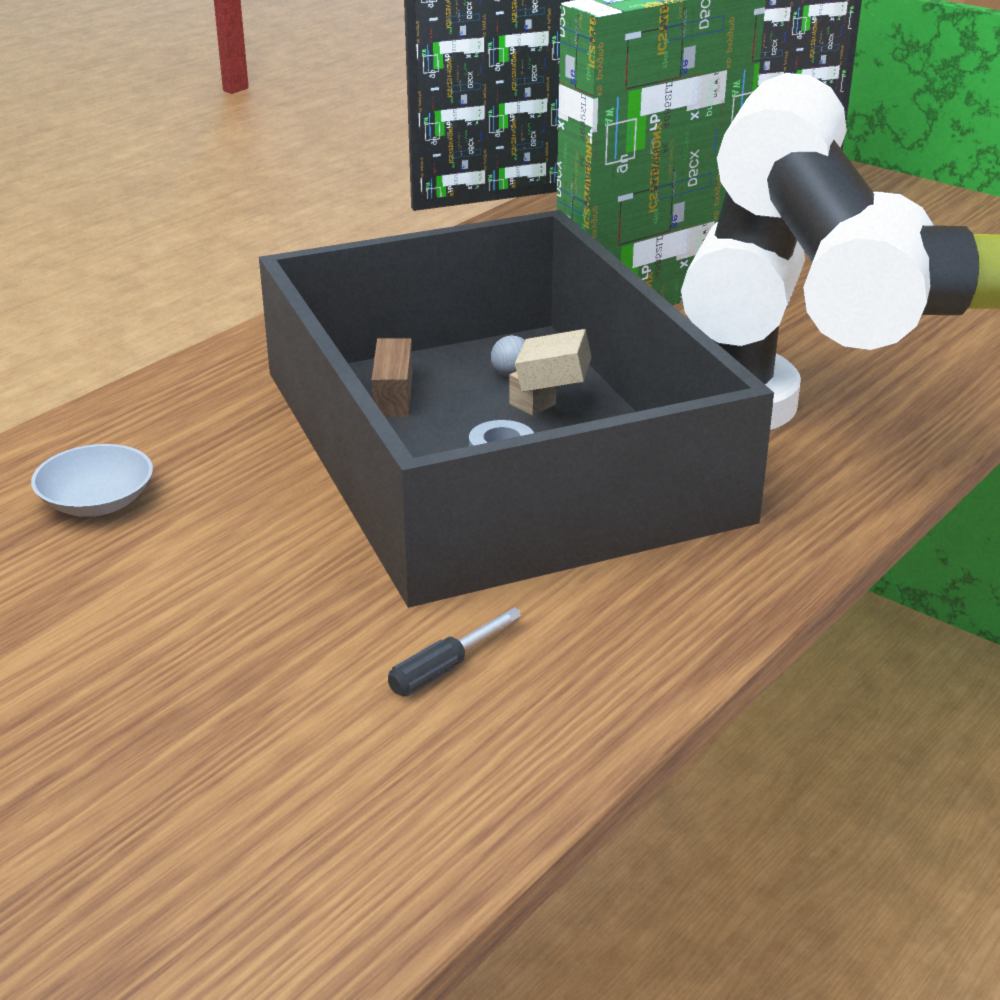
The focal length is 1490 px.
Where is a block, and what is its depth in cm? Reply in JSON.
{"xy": [392, 377], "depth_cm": 132.6}
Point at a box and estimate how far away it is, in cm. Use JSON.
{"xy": [553, 360], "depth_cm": 128.6}
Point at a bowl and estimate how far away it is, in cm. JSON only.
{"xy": [92, 479], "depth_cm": 125.0}
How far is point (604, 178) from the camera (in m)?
1.416
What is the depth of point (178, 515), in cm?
121.3
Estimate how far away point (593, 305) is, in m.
1.390
